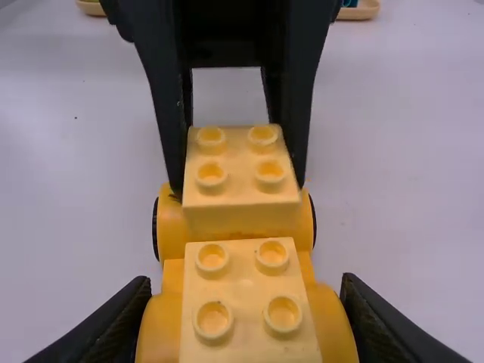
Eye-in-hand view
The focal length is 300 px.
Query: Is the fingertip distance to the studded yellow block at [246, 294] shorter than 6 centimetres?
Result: Yes
